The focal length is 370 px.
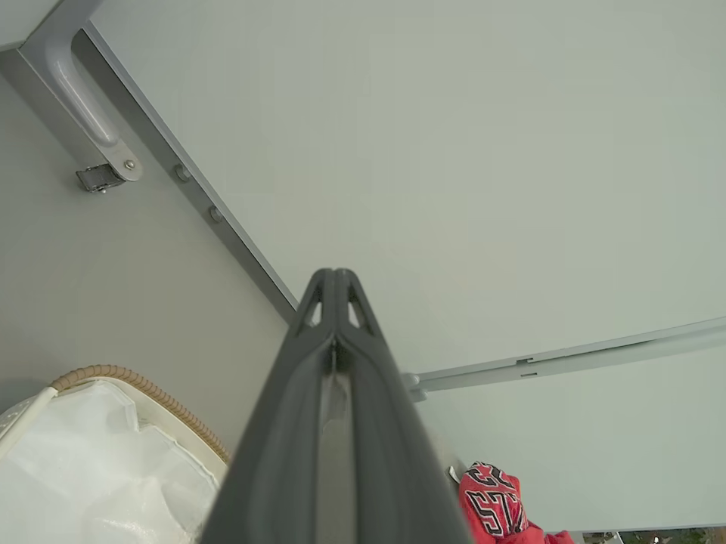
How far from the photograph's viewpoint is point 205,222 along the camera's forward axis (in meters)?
0.723

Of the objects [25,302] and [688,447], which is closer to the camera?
[25,302]

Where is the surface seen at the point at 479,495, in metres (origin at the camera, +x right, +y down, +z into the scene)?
(0.168, 0.324, 0.553)

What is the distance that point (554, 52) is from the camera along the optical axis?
1.551 ft

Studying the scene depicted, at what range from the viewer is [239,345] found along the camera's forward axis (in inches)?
28.17

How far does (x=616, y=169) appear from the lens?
0.565m

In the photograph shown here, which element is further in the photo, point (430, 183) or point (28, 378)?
point (430, 183)

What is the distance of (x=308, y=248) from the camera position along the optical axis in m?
0.712

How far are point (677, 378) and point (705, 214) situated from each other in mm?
437

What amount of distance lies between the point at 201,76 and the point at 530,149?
0.505 meters

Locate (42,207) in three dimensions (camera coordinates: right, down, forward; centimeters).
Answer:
(-42.7, -8.6, 43.7)

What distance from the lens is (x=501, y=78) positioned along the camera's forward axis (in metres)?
0.500

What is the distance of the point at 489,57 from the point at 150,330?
62.4 cm

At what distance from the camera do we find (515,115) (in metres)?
0.529

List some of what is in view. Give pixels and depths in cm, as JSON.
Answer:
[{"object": "jersey", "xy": [495, 505], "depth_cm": 54.3}]

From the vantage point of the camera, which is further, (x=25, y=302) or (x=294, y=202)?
(x=294, y=202)

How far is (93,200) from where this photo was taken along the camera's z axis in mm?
507

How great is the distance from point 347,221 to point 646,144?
45.3cm
